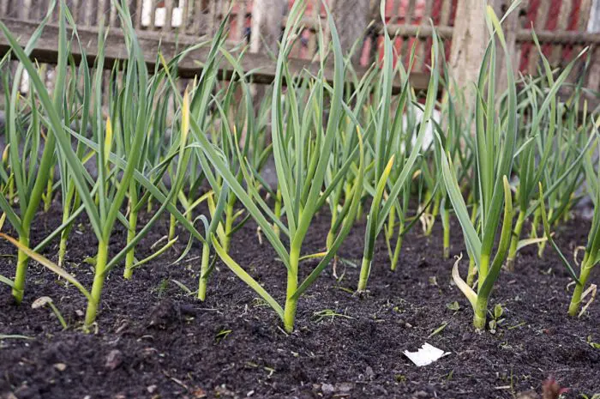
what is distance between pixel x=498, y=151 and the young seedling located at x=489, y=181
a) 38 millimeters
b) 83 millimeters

a

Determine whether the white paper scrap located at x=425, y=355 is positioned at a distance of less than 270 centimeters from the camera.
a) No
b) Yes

b

